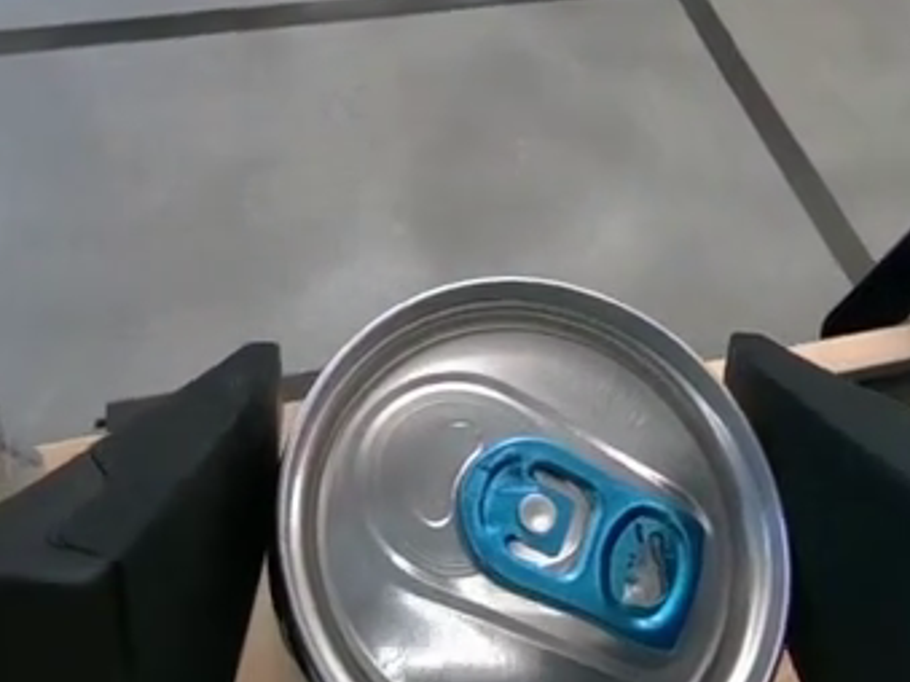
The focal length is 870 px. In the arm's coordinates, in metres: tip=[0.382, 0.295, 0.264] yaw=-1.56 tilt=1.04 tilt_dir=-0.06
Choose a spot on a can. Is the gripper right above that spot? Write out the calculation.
Can: pixel (530, 511)
Where the gripper would land: (494, 386)
Offset right in the image ≈ 0.002 m
Offset up in the image ≈ -0.019 m
Image right, in the arm's axes = (cos(yaw), sin(yaw)) = (cos(-1.56), sin(-1.56)) = (0.011, -1.000)
Image up, in the arm's axes = (-sin(yaw), cos(yaw)) = (1.000, 0.011)
Move = offset right * image right + offset up * image up = 0.002 * (0.011, -1.000) + (-0.019) * (1.000, 0.011) = (-0.019, -0.002) m
Target = tip + move = (0.382, 0.295) + (-0.019, -0.002) = (0.363, 0.293) m
Distance to move = sqrt((-0.019)^2 + (-0.002)^2) = 0.019 m
Lined up (within 0.02 m)? 0.019 < 0.02, so yes
